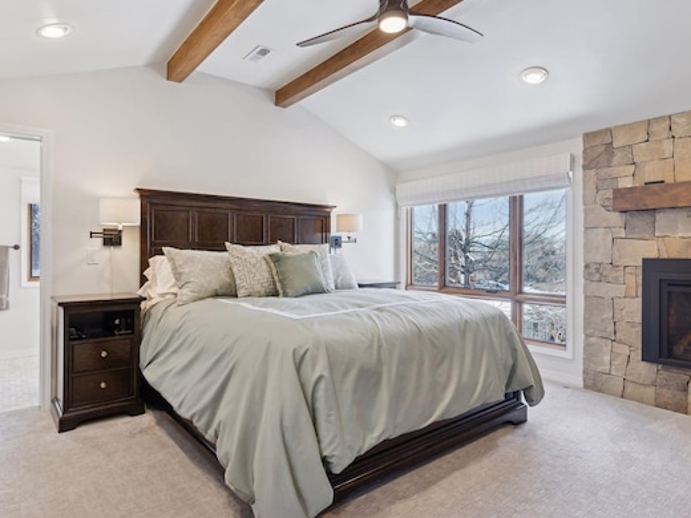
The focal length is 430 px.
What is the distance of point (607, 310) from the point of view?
380cm

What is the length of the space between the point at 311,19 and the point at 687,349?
12.2 feet

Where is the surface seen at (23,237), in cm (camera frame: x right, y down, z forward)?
(-366, -25, 461)

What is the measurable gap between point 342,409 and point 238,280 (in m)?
1.61

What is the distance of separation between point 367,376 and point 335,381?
0.19 m

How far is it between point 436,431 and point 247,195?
2.88 m

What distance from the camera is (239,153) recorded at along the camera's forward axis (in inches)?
167

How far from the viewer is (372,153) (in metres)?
5.39

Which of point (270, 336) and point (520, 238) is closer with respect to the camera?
point (270, 336)

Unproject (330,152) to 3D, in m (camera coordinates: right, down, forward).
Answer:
(-0.19, -1.25, 5.03)

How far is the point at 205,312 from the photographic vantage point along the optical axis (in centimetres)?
258

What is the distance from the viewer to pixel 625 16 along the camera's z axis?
284cm

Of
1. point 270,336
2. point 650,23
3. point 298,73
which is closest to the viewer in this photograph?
point 270,336

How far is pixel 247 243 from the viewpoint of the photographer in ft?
13.8

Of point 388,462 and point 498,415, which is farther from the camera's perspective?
point 498,415

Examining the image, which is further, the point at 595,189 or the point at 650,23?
the point at 595,189

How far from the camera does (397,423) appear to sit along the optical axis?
83.1 inches

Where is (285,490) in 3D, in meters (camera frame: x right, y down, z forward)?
(-0.24, 0.92, 1.67)

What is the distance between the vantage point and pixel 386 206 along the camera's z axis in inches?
220

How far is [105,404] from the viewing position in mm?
2895

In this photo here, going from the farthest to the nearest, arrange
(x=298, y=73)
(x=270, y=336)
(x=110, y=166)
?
1. (x=298, y=73)
2. (x=110, y=166)
3. (x=270, y=336)

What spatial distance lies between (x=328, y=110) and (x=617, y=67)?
2614mm

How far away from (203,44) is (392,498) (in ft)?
10.1
